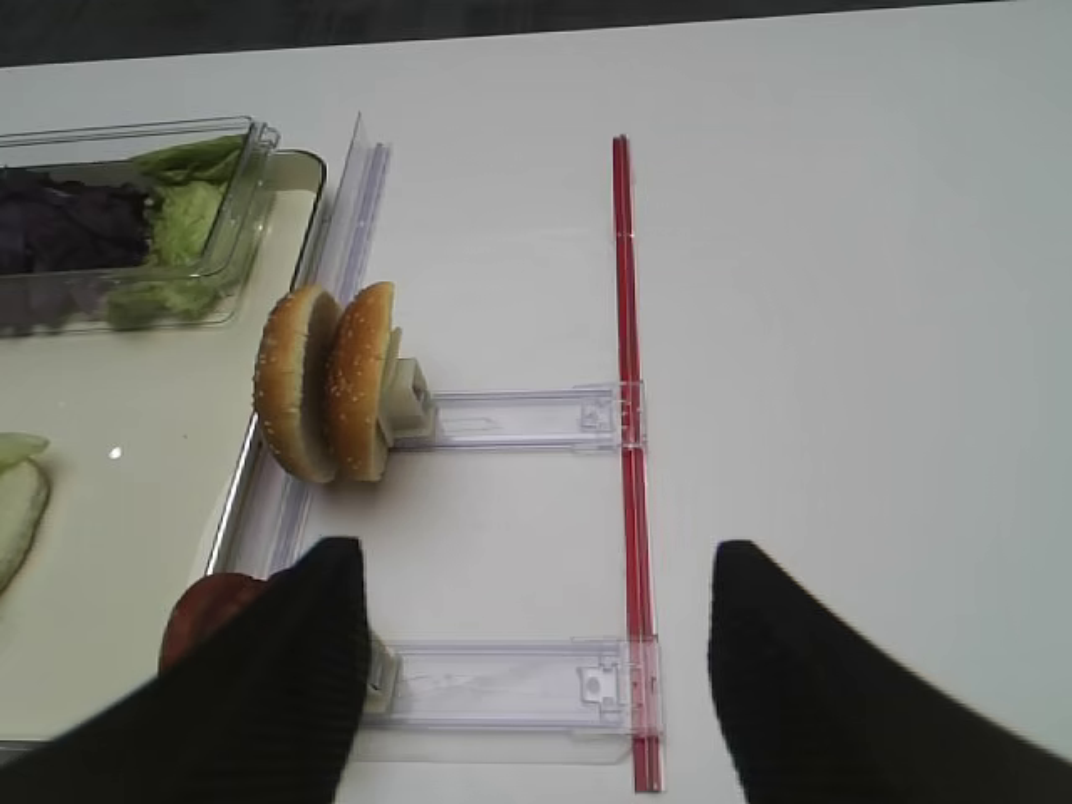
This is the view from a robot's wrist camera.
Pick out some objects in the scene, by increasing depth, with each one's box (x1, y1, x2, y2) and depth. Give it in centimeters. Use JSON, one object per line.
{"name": "dark red tomato", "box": [159, 573, 268, 672], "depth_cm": 31.0}
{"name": "sesame burger bun", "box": [253, 285, 342, 484], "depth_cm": 34.0}
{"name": "sesame burger bun", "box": [325, 281, 394, 481], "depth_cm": 34.6}
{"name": "red plastic strip", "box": [613, 136, 663, 792], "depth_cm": 34.8}
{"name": "beige tray", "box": [0, 152, 325, 742], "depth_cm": 43.3}
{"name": "purple lettuce", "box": [0, 168, 149, 330], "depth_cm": 48.5}
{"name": "clear plastic container", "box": [0, 117, 278, 337], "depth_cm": 49.6}
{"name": "green lettuce", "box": [106, 136, 243, 328], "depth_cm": 51.4}

